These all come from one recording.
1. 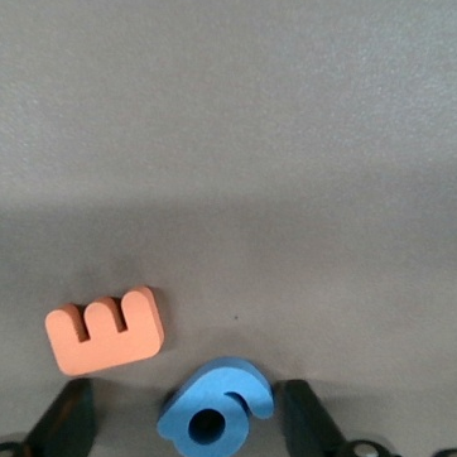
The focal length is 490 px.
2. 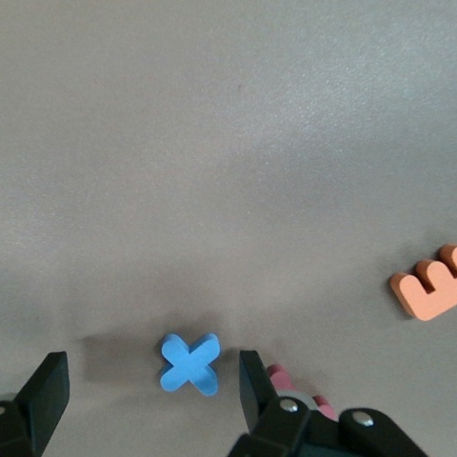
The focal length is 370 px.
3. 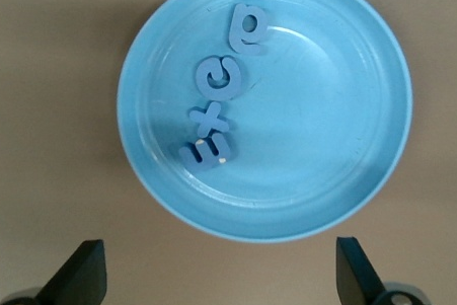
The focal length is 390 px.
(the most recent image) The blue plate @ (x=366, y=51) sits 16.6 centimeters from the gripper's fingertips.
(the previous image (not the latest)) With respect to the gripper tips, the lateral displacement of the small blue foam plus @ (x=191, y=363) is 1.6 centimeters right.
